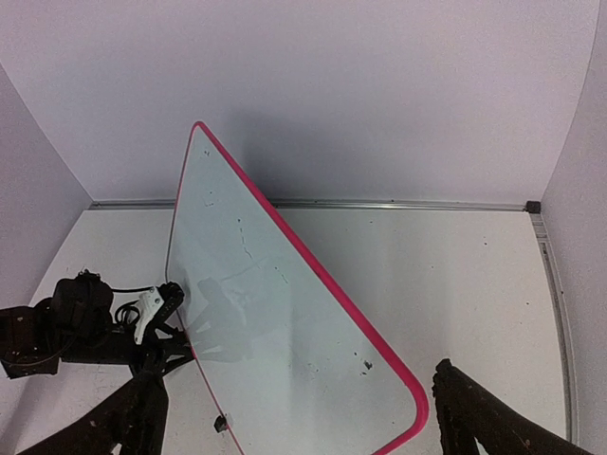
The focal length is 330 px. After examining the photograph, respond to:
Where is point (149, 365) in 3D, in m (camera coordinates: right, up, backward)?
(-0.205, -0.189, -0.396)

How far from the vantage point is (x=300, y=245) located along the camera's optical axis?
0.243m

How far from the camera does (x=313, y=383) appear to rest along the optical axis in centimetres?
23.0

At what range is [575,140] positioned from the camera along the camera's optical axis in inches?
14.84

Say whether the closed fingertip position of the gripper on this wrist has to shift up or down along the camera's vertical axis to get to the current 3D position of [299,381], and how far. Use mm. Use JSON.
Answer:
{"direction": "down", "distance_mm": 71}

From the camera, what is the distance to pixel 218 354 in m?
0.372

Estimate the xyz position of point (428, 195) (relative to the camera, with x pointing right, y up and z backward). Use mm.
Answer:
(251, 65, -589)

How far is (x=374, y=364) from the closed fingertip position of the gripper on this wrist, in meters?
0.106

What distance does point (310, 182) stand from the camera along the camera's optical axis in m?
0.633

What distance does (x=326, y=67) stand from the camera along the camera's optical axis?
1.437ft

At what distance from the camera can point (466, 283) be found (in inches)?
18.10

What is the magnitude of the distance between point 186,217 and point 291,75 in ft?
0.865

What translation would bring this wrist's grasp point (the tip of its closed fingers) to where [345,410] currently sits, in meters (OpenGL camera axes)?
(0.032, -0.075, -0.108)

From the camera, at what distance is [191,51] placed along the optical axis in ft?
1.486

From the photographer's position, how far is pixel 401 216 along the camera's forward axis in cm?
57.3

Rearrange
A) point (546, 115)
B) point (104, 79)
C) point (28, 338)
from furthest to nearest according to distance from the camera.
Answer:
point (104, 79)
point (546, 115)
point (28, 338)

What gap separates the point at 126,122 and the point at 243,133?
268mm

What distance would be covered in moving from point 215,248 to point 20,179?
691 millimetres

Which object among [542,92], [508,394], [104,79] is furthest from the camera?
[104,79]

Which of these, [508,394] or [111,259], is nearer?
[508,394]

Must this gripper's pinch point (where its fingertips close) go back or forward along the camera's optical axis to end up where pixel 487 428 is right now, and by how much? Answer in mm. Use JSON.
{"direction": "back", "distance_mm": 31}

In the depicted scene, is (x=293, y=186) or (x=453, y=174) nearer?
(x=453, y=174)

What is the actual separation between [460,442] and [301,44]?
476 millimetres

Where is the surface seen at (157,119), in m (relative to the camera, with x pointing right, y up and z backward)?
(-0.274, 0.217, -0.582)

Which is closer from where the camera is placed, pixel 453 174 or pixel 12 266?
pixel 453 174

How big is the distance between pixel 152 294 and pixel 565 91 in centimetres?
67.3

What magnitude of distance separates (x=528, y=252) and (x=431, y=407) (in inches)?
12.25
